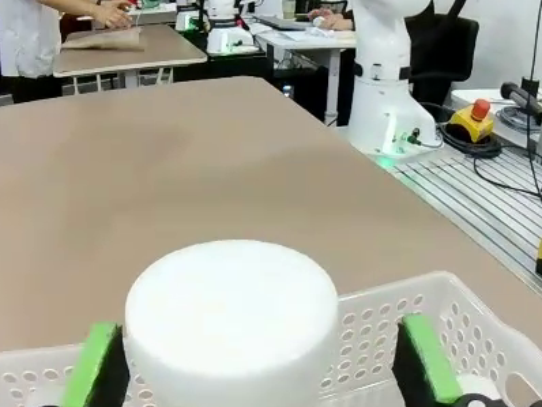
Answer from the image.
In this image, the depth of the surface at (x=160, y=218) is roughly 0.508 m.
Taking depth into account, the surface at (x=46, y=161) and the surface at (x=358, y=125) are 0.610 m apart.
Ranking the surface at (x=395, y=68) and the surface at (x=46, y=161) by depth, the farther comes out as the surface at (x=395, y=68).
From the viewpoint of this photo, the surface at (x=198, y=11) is 2.538 m away.
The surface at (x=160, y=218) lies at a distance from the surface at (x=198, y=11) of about 2.310 m.
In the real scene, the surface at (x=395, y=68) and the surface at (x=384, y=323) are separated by 0.738 m, point to point.
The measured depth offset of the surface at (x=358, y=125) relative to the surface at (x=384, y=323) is 0.705 m.
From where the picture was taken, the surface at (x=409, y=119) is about 0.963 m away.
